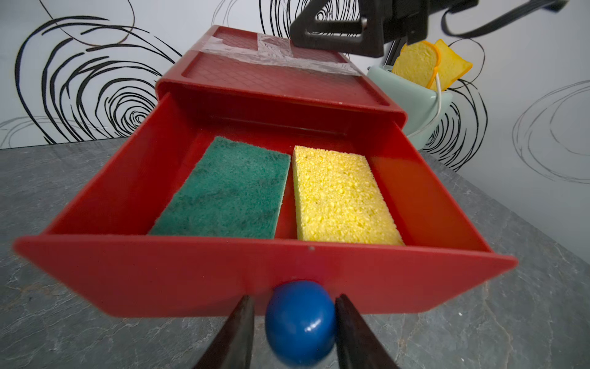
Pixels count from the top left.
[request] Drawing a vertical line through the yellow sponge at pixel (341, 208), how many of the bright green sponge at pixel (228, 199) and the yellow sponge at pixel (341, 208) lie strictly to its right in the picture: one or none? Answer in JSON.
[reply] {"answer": "none"}
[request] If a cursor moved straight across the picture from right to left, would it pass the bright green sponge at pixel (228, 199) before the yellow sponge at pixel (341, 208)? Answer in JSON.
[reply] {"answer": "no"}
